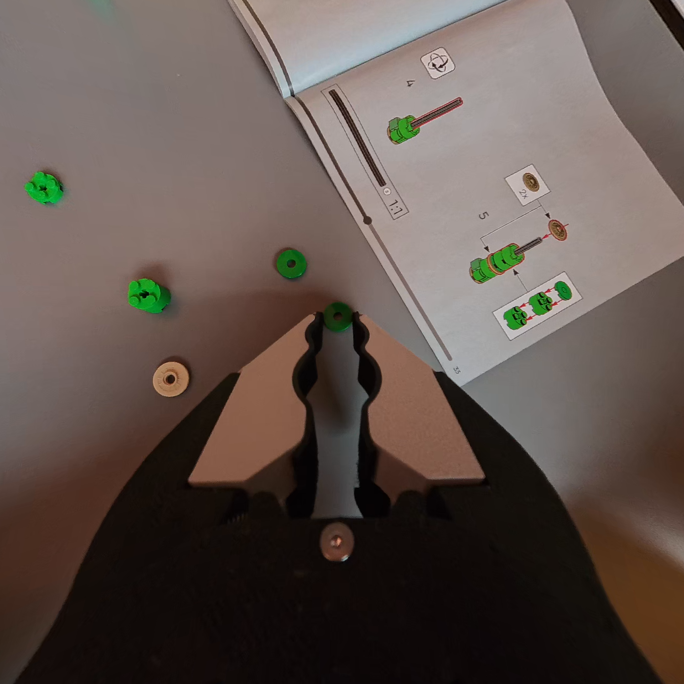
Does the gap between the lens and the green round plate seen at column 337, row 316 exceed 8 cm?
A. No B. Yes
B
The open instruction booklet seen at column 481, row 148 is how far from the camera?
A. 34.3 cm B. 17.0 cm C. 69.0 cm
B
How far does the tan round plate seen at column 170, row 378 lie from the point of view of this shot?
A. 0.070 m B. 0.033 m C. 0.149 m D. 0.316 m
C
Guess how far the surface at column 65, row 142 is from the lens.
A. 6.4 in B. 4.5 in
A
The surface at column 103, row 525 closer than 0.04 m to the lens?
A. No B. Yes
A
